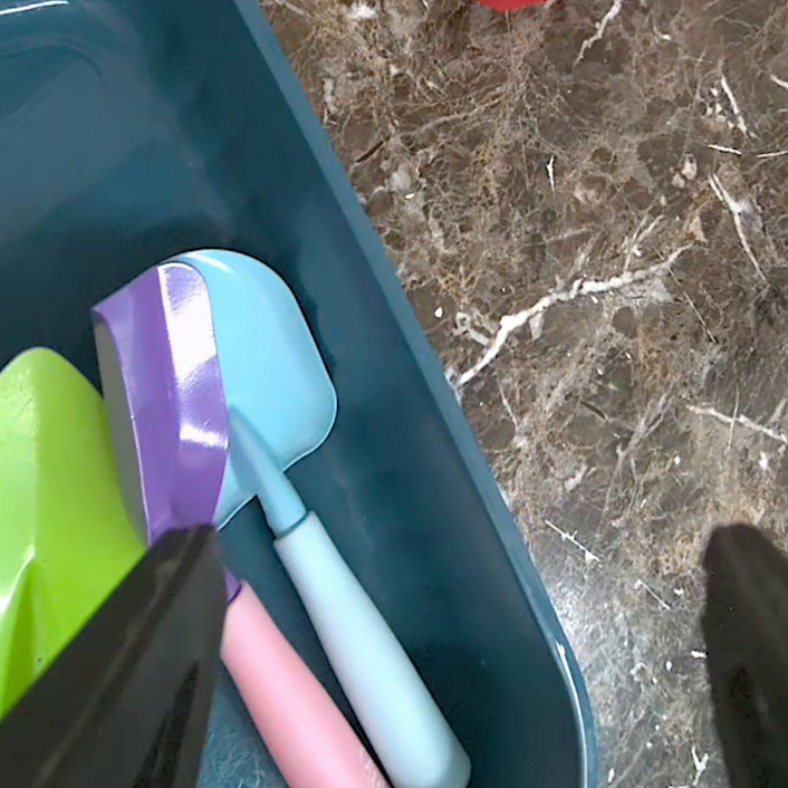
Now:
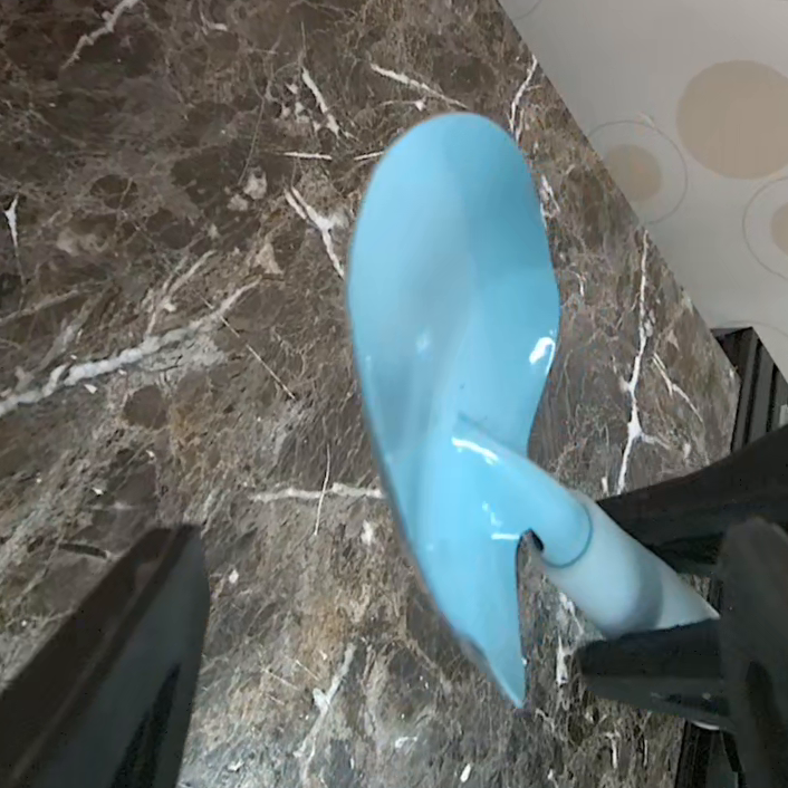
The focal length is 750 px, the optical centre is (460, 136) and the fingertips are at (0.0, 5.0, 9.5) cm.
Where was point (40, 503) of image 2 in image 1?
[570, 370]
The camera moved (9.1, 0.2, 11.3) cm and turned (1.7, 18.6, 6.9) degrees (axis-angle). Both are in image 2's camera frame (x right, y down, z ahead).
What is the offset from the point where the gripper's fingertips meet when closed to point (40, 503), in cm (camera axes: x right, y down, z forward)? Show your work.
In image 1: (570, 370)
Lens distortion: small
With the camera's turn undone = (570, 370) rotated by (-1.7, -18.6, -6.9) degrees = (354, 394)
Disparity in x = 354 - 40 = 314 px
Pixels from centre = 354 - 460 = -106 px
Depth = (focal length * move right - pixels from centre * move ahead) / disparity = (750 * 9.1 - (-106) * 11.3) / 314 = (6825 - (-1197.8)) / 314 = 8022.8 / 314 = 25.6 cm
Right of the camera ~ -14.4 cm
Down from the camera ~ 11.7 cm
From the fingertips = (right, down, depth) - fingertips = (-14.4, 11.7, 25.6) - (0.0, 5.0, 9.5) = (-14.4, 6.7, 16.1) cm
Between the fingers? no
